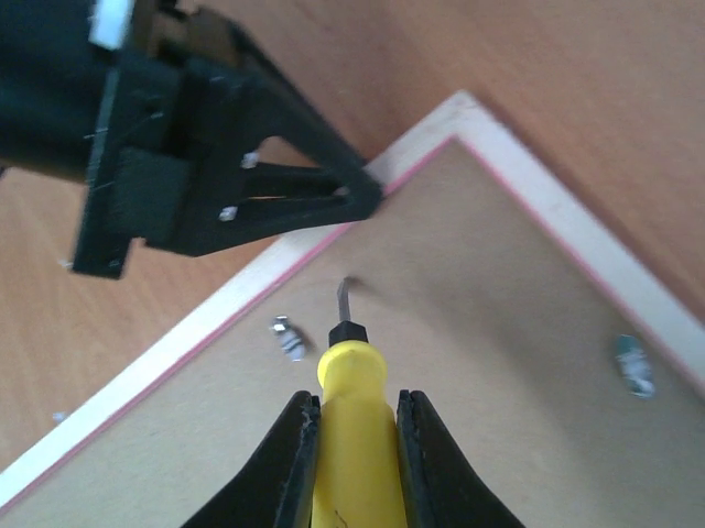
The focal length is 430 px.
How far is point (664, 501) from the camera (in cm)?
15.5
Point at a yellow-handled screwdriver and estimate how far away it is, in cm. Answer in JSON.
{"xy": [353, 440], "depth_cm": 7.2}
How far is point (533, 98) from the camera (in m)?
0.191
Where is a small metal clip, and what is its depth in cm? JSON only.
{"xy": [289, 339], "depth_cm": 19.2}
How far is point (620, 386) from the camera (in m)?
0.164
